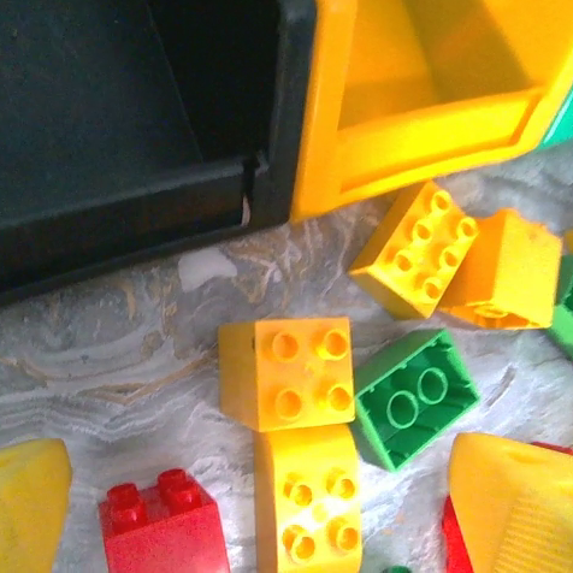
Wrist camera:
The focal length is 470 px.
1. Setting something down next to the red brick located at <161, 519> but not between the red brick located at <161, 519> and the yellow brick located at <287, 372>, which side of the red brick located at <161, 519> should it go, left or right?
left
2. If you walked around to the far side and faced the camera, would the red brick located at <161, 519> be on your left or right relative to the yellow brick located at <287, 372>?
right
